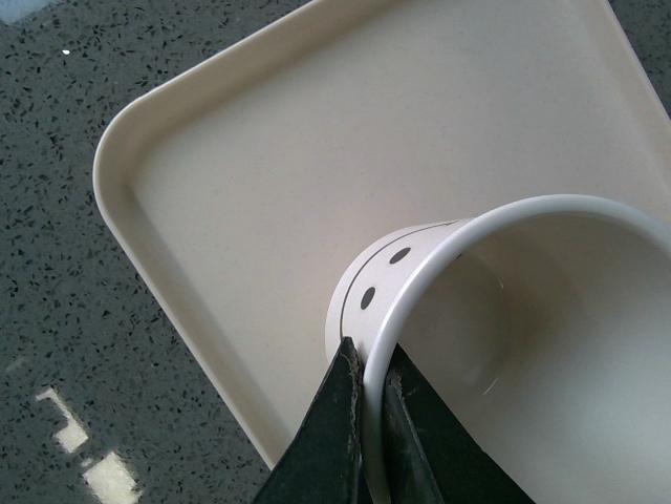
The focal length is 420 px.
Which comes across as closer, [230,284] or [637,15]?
[230,284]

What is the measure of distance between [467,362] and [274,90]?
14.1 cm

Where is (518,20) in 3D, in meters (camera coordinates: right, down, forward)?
(0.084, -0.109, 0.191)

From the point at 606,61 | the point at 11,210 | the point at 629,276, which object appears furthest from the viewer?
the point at 606,61

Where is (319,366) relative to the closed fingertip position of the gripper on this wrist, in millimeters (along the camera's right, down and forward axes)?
(-15, 24, 77)

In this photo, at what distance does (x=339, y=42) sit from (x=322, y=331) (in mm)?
124

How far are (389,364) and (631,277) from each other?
7.5 centimetres

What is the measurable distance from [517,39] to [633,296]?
5.30 inches

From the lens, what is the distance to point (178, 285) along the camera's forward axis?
169 mm

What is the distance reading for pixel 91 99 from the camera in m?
0.167

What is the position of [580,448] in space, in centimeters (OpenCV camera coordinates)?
(7.5, 5.9, 12.8)

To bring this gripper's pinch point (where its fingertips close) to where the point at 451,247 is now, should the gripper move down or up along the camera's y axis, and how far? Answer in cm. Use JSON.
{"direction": "up", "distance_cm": 2.4}

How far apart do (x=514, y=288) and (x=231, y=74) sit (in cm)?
14.4

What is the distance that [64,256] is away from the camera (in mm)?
166

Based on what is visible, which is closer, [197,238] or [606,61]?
[197,238]

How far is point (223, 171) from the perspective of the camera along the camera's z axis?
17.2cm

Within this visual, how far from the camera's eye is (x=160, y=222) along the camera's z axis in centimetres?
16.9

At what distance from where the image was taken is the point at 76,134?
166mm

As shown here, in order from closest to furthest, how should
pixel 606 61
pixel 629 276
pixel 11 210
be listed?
pixel 629 276, pixel 11 210, pixel 606 61

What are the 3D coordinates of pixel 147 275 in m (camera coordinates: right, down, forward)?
(-0.071, 0.007, 0.156)

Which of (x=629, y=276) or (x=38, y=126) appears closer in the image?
(x=629, y=276)

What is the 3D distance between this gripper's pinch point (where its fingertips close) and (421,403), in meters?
0.027

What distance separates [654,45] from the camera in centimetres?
20.2

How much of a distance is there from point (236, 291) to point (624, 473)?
0.142 m

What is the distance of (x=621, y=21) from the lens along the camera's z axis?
199mm

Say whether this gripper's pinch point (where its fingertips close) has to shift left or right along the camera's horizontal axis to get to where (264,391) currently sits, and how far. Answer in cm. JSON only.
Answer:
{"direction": "left", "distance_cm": 3.8}

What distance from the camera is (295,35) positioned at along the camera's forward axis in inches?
6.80
